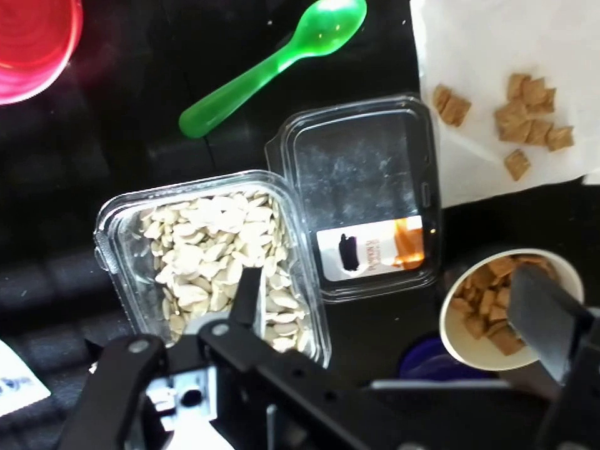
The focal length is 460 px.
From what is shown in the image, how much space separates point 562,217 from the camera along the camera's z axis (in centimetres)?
40.3

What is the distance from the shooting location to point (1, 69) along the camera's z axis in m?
0.322

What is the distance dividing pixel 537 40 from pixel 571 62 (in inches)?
1.32

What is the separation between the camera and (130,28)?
323mm

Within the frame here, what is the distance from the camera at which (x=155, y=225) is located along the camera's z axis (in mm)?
356

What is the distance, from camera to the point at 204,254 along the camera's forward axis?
1.156 ft

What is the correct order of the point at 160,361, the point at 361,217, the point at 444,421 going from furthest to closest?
1. the point at 361,217
2. the point at 160,361
3. the point at 444,421

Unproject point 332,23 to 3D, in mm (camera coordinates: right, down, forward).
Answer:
(22, -139, 317)

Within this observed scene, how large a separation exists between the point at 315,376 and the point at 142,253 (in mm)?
292

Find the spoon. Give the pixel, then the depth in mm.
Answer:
[241, 91], 339 mm

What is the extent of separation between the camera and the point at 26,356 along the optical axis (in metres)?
0.428

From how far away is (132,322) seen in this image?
0.345 metres

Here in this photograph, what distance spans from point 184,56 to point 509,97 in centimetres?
24.7

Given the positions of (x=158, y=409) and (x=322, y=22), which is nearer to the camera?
(x=158, y=409)

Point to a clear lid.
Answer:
[363, 162]

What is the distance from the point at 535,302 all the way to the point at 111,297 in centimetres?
36.0

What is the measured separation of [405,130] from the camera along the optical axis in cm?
36.1

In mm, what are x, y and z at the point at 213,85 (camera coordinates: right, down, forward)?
(-64, -104, 342)
